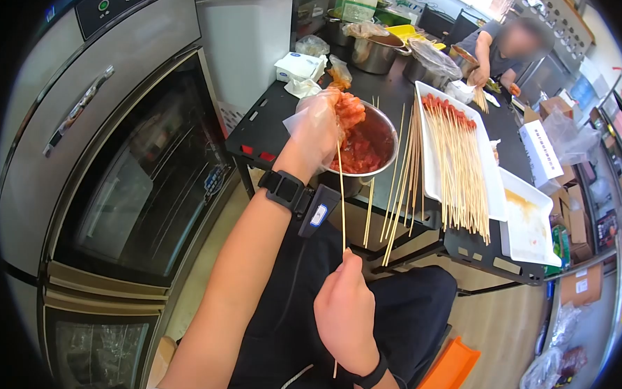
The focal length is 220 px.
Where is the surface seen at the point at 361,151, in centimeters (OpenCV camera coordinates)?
(9.5, -8.1, 39.1)

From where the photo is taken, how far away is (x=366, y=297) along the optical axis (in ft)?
0.647

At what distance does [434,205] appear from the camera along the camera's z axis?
0.390m

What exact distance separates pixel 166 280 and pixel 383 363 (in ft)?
2.281

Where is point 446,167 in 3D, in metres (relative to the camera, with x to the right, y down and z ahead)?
(0.298, -0.060, 0.403)

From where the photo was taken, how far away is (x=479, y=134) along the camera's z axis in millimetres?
464

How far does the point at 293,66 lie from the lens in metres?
0.471

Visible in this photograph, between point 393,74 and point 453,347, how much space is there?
3.613 ft

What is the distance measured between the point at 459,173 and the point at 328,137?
342 mm

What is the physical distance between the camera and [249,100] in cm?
54.3

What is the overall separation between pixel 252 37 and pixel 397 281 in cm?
59.9

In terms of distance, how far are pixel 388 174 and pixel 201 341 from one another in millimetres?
414

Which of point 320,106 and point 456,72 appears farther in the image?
point 456,72

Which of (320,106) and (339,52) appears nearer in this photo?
(320,106)

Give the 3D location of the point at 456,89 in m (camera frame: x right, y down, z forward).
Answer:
(0.488, -0.362, 0.541)

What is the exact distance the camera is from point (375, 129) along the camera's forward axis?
1.179ft

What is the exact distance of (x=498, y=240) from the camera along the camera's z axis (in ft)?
1.193

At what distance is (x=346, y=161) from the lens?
0.342 metres

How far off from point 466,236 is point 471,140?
28.6cm

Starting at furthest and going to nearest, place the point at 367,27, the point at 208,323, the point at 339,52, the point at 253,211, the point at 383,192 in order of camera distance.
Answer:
the point at 339,52 → the point at 367,27 → the point at 383,192 → the point at 253,211 → the point at 208,323

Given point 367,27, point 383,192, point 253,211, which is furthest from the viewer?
point 367,27

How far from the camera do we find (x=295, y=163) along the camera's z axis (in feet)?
0.796

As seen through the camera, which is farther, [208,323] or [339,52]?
[339,52]
